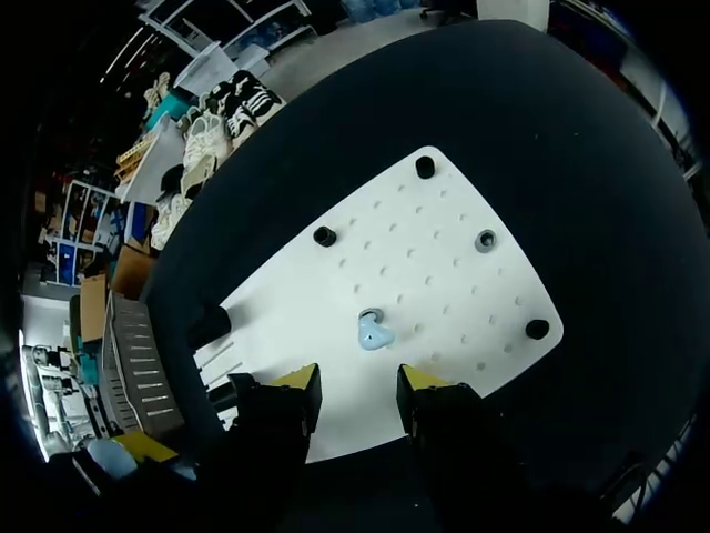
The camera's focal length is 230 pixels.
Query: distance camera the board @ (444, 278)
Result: The distance from the camera to the board @ (444, 278) is 0.129 metres.
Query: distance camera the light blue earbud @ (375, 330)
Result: The distance from the camera to the light blue earbud @ (375, 330) is 0.107 metres.
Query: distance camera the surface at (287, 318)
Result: The distance from the camera to the surface at (287, 318) is 0.161 metres.
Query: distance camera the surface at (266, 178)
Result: The distance from the camera to the surface at (266, 178) is 0.200 metres.
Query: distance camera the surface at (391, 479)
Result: The distance from the camera to the surface at (391, 479) is 0.128 metres.
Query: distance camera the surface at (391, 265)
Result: The distance from the camera to the surface at (391, 265) is 0.141 metres.
